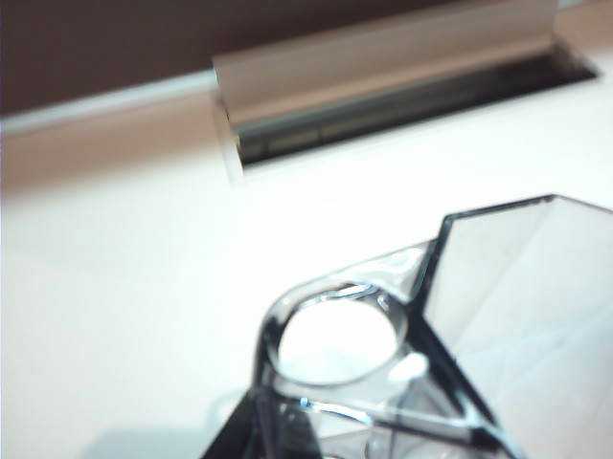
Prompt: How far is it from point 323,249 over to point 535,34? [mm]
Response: ~367mm

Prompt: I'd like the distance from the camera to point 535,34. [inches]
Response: ~19.3in

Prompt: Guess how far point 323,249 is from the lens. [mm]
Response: ~340mm

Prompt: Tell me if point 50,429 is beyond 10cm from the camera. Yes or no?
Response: Yes

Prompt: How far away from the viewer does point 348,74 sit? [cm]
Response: ~45.6cm

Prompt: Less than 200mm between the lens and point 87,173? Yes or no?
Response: No

